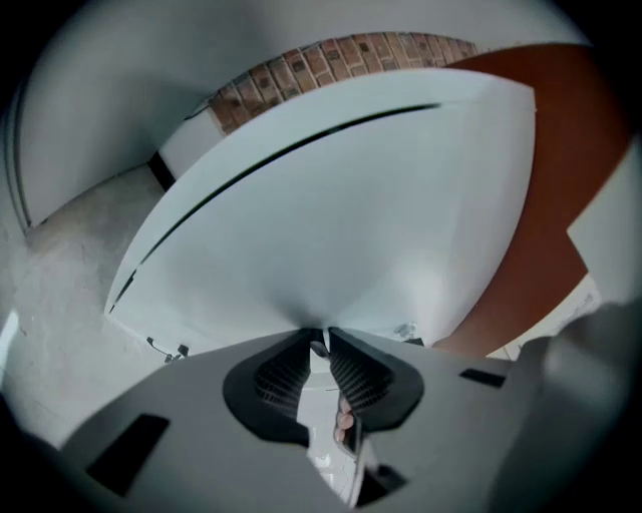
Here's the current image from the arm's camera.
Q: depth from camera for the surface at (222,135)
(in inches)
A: It's 14.6 inches away.
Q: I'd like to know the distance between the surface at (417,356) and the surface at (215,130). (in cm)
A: 67.3 centimeters
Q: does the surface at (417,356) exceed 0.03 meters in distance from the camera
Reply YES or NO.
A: YES.
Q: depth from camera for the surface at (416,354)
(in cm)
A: It's about 6.4 centimeters away.
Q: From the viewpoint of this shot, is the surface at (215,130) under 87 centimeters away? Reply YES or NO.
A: YES.
